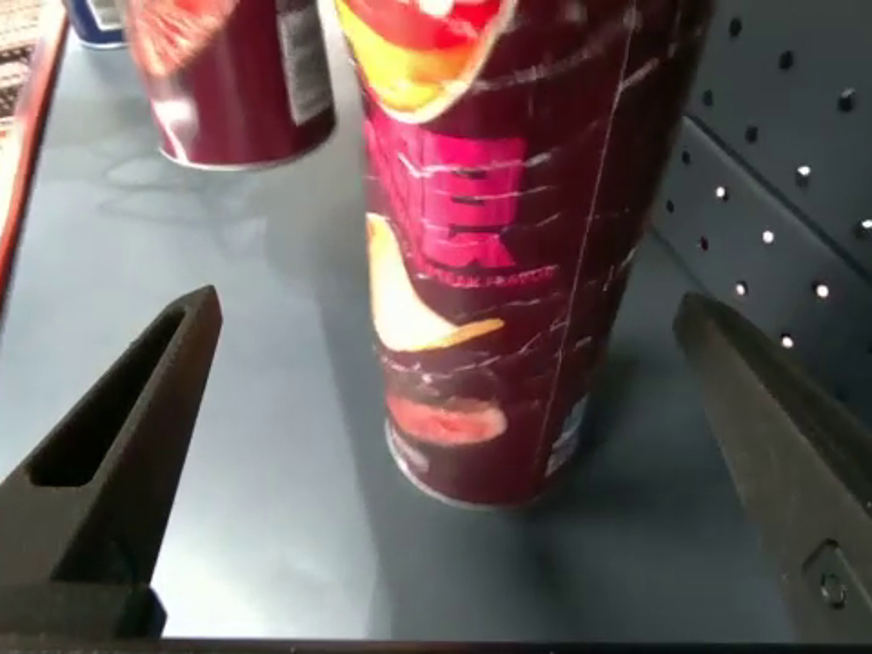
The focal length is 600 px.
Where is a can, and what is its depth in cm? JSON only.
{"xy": [227, 53], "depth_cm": 18.5}
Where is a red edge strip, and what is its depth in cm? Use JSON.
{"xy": [51, 44], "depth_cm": 43.3}
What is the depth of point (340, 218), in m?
0.314
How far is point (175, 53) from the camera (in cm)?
18.4
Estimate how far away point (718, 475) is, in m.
0.222
